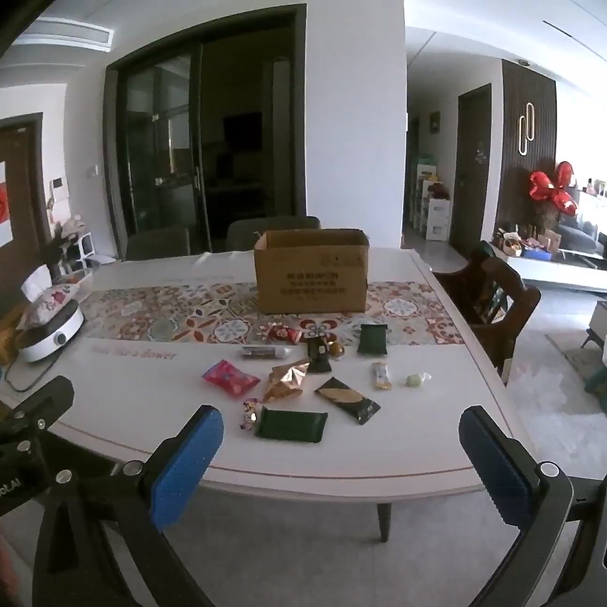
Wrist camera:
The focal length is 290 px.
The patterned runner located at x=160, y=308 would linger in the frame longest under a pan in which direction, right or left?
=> Left.
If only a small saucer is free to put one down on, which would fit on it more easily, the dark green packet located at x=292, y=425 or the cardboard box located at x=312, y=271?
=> The dark green packet.
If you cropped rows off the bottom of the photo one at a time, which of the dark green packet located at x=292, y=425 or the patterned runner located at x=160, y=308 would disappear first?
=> The dark green packet.
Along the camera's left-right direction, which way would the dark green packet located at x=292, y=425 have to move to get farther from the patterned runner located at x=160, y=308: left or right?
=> Right.
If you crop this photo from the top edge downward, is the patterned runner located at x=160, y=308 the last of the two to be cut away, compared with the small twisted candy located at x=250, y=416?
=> No.
